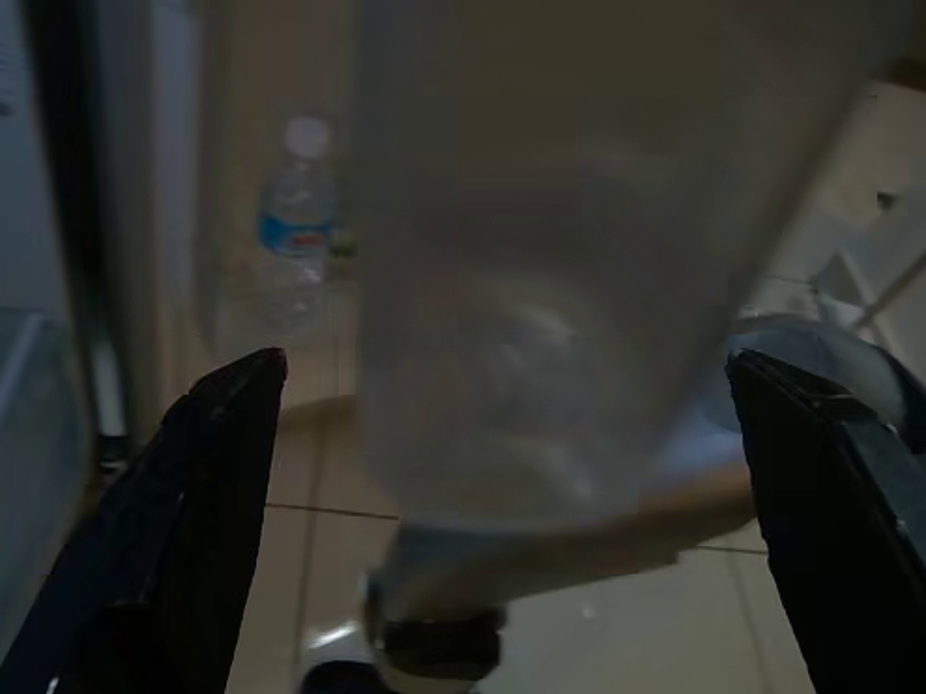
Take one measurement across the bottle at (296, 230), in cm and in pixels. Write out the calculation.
True span ≈ 5.8 cm
Opposite edges: (258, 227), (330, 233)
Span in pixels = √((330 − 258)² + (233 − 227)²) = 72 px
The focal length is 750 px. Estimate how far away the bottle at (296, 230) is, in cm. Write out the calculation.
Distance from the camera = focal length × true span / span in pixels = 750 × 5.8 / 72 = 60.4 cm
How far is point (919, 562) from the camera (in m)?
0.067
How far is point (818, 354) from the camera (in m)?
0.304
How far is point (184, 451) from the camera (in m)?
0.078
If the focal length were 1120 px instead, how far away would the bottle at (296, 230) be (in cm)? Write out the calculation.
Distance from the camera = focal length × true span / span in pixels = 1120 × 5.8 / 72 = 90.2 cm
